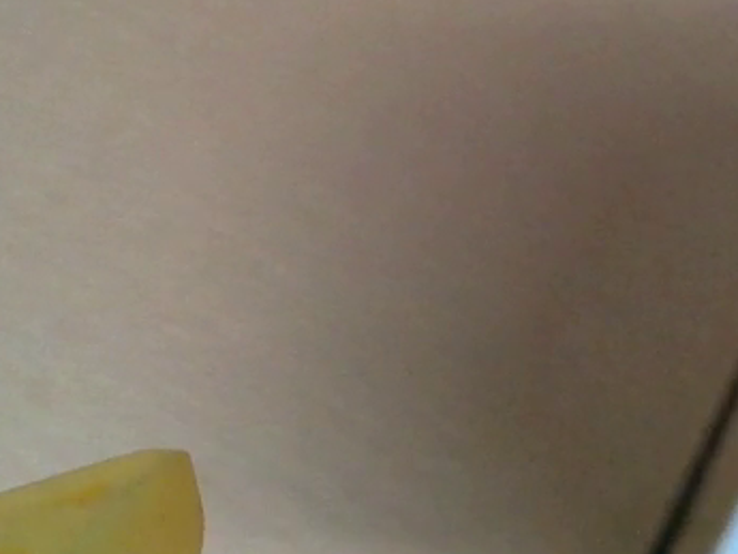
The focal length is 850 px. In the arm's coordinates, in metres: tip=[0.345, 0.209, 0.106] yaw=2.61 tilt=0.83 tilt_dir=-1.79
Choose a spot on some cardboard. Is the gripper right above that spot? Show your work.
Cardboard: pixel (437, 208)
Spot straight below the gripper: (576, 480)
Error right in the image ~ -0.022 m
Error up in the image ~ 0.046 m
Image right, in the arm's axes = (cos(yaw), sin(yaw)) = (cos(2.61), sin(2.61)) = (-0.862, 0.507)
Image up, in the arm's axes = (-sin(yaw), cos(yaw)) = (-0.507, -0.862)
Move = error right * image right + error up * image up = -0.022 * (-0.862, 0.507) + 0.046 * (-0.507, -0.862) = (-0.004, -0.051) m
Target = tip + move = (0.345, 0.209) + (-0.004, -0.051) = (0.341, 0.158) m
Length of the move = sqrt((-0.004)**2 + (-0.051)**2) = 0.051 m
Lined up (within 0.02 m)? 0.051 >= 0.02, so no
